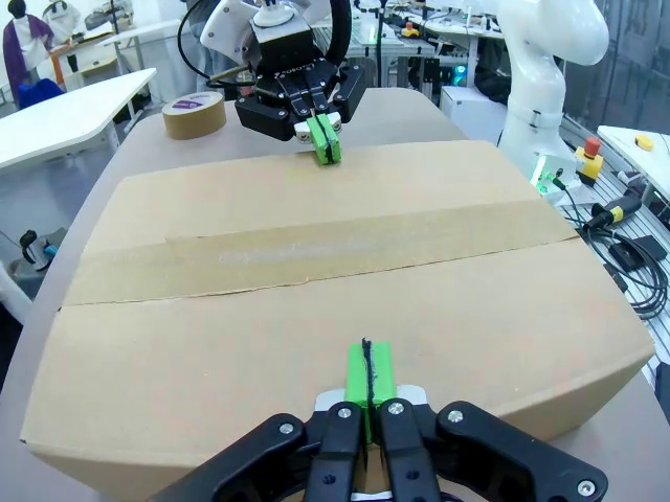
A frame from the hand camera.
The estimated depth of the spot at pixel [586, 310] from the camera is 16.6 cm.
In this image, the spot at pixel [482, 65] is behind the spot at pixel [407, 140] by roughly 149.3 cm.
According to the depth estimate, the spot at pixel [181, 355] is 15.6 cm from the camera.
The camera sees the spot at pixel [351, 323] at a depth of 16.8 cm.
